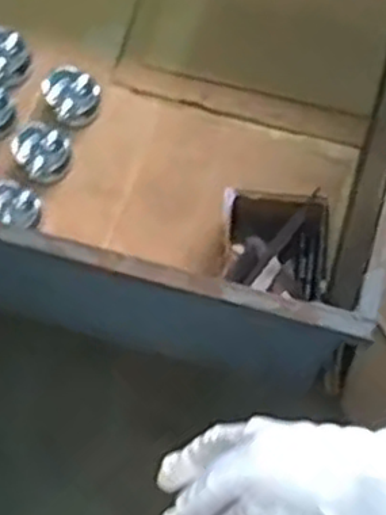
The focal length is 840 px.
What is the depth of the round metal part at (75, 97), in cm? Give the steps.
Endpoints: (70, 66), (70, 129)
True size ≈ 10.2 cm
Size in the image = 129 - 66 = 63 px
Distance = focal length * true size / size in the image = 840 * 10.2 / 63 = 136.0 cm
